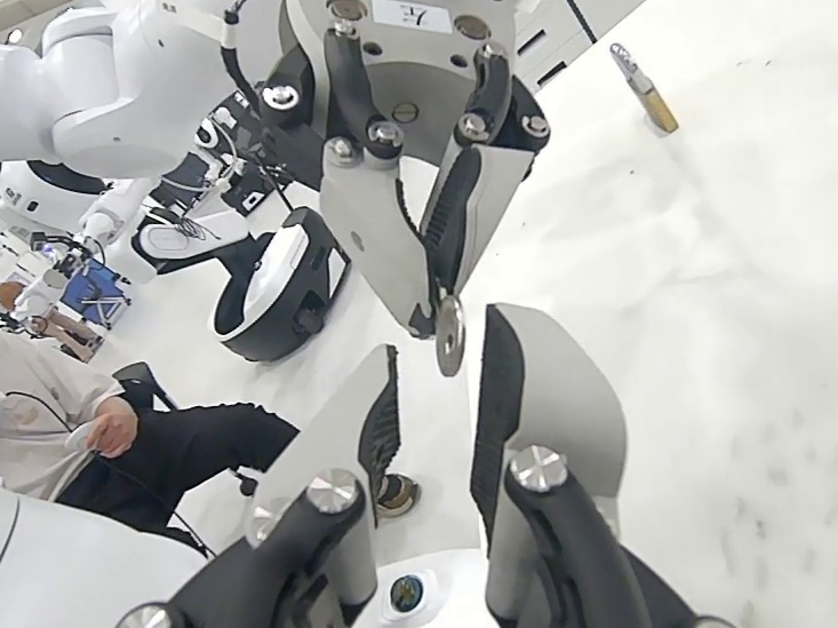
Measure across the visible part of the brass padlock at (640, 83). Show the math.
Actual size ≈ 7.3 cm
Edges: (615, 43), (671, 133)
Size in pixels = √((671 - 615)² + (133 - 43)²) = 106 px
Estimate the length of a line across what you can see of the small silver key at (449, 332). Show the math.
Actual size ≈ 2.0 cm
Edges: (449, 294), (449, 376)
Size in pixels = 376 - 294 = 82 px
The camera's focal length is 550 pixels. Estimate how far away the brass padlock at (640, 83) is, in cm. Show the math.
Distance = focal length · actual size / size in pixels = 550 · 7.3 / 106 = 37.9 cm
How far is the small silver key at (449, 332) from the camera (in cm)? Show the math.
Distance = focal length · actual size / size in pixels = 550 · 2.0 / 82 = 13.4 cm
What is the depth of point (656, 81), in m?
0.413
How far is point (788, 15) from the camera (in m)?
0.347
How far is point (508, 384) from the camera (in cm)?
10.2
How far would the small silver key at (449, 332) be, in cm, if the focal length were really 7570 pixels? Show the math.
Distance = focal length · actual size / size in pixels = 7570 · 2.0 / 82 = 184.6 cm
